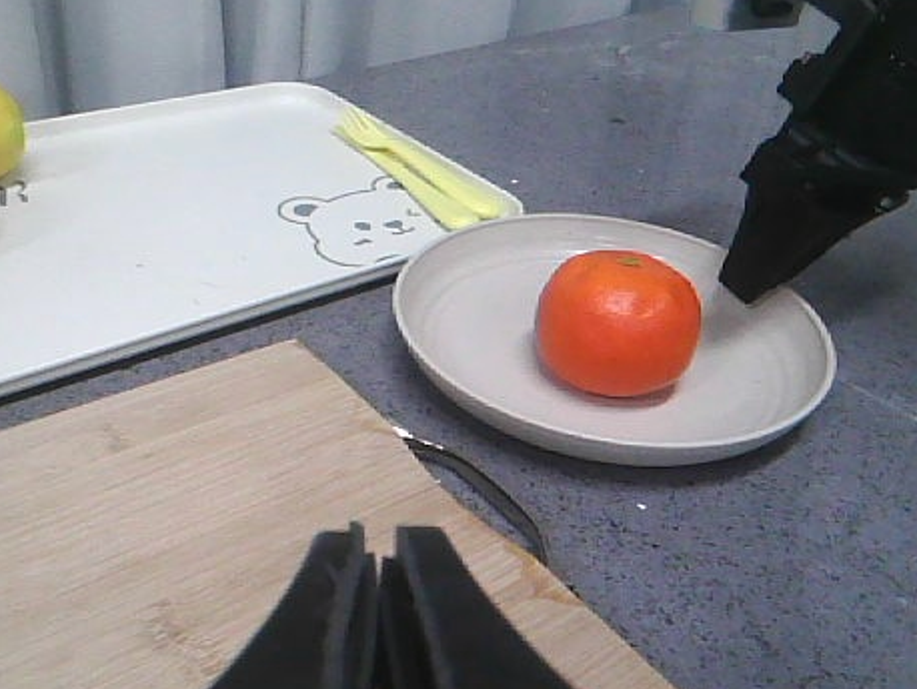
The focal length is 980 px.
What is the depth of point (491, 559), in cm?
33.7
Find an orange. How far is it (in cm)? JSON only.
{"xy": [619, 315], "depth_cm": 40.7}
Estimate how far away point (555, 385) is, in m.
0.45
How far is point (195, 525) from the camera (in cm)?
34.6
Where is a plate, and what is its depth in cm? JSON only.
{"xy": [761, 371], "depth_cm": 46.1}
